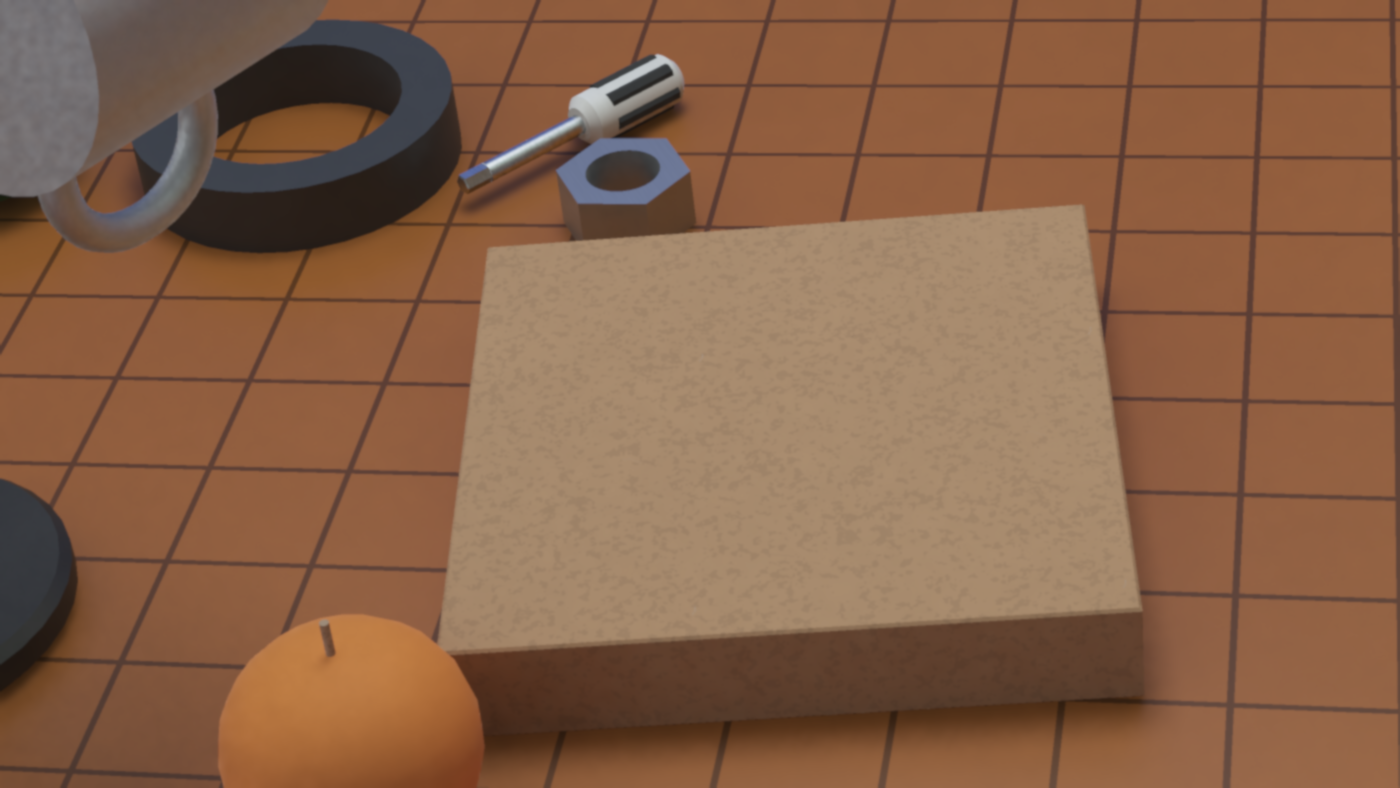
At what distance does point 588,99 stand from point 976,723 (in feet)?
1.05

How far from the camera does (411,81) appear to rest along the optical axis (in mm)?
1075

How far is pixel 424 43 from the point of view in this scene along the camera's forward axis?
3.591 feet

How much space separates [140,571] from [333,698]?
0.530 ft

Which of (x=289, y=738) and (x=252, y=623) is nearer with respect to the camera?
(x=289, y=738)

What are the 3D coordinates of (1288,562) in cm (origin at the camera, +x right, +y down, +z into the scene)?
(16.1, 4.6, 86.8)

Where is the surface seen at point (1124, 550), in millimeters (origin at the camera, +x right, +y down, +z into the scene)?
(111, 41, 832)

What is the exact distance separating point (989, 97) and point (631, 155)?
13.0 cm

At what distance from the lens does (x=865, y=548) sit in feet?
2.77

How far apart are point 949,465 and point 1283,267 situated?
169 mm

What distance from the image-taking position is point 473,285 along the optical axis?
3.332 ft

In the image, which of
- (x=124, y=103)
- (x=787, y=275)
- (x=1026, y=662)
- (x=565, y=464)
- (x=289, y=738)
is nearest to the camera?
(x=124, y=103)

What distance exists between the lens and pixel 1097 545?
0.83 m

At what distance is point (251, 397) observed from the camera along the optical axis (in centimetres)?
97.8

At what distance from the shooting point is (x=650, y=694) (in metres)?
0.83

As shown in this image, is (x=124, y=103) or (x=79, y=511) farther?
(x=79, y=511)

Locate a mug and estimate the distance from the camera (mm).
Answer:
(120,91), 715 mm

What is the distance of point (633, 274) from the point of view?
0.96m
